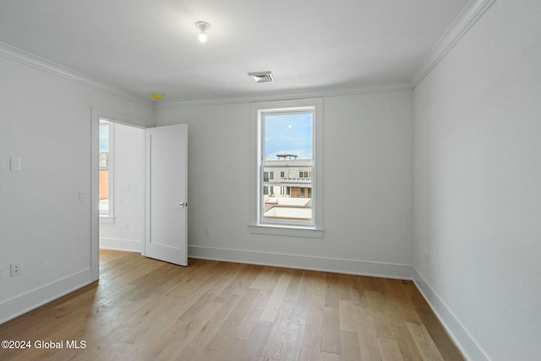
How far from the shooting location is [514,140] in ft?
4.68

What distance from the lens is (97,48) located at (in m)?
2.39

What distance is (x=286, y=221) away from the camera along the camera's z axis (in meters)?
3.91

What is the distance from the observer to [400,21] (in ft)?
6.46

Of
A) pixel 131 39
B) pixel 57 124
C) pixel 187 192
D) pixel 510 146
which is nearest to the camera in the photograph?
pixel 510 146

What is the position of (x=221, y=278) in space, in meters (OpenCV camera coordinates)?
(-0.65, 1.28, 3.34)

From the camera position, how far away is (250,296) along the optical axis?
2.86 metres

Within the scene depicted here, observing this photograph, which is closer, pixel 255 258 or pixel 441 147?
pixel 441 147

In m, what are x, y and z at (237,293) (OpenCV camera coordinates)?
(-0.37, 1.29, 2.92)

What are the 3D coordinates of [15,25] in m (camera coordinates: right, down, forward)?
(-2.00, -1.21, 2.00)

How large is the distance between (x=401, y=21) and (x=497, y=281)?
1.93 meters

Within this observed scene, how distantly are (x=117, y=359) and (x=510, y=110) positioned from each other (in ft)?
9.91

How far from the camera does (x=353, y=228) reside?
3514mm

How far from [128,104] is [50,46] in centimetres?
143

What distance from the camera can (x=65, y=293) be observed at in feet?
9.44

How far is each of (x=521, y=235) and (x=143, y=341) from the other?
268cm

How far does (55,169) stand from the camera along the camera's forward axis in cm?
281

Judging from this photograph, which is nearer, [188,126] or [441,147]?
[441,147]

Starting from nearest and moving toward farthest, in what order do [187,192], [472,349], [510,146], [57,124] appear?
1. [510,146]
2. [472,349]
3. [57,124]
4. [187,192]

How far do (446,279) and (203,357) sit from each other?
2.16 m

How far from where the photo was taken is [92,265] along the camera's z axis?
3.22 metres

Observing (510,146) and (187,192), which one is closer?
(510,146)

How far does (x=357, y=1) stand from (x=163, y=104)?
3.48 metres
